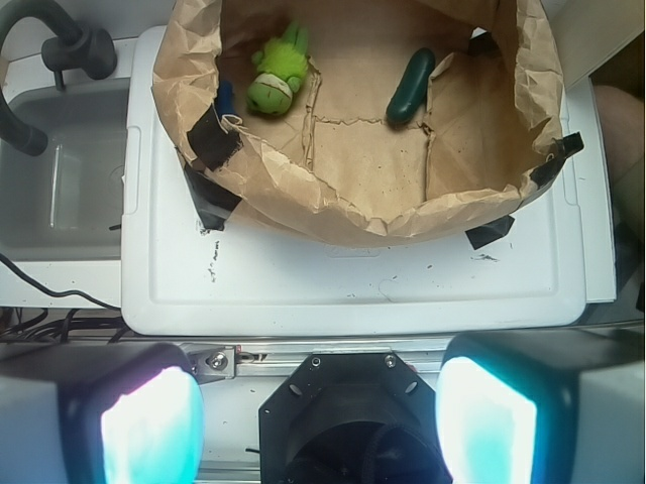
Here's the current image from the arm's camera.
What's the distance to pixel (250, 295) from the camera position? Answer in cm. 28.8 centimetres.
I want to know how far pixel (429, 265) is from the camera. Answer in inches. 11.4 inches.
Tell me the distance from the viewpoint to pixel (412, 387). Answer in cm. 25.5 centimetres.
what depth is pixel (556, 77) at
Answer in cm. 19.5 centimetres.
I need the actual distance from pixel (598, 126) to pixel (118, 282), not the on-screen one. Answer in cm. 48.5 centimetres.
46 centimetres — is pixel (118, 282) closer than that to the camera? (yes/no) Yes.
